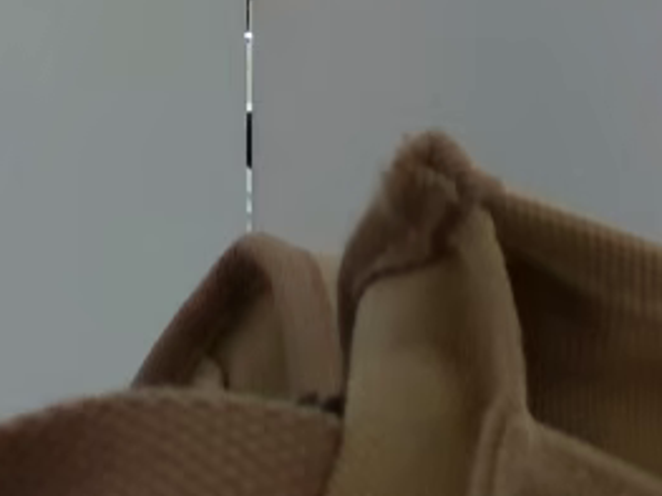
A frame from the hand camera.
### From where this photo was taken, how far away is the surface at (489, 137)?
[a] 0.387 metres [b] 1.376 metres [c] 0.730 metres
c

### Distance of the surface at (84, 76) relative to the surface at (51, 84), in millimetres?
18 millimetres

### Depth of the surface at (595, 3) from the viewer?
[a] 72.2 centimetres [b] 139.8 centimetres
a

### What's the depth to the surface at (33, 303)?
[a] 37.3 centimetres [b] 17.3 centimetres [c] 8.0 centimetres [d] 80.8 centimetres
d

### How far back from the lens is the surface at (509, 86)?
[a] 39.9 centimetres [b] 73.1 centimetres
b

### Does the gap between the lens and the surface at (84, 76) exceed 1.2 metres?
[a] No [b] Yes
a

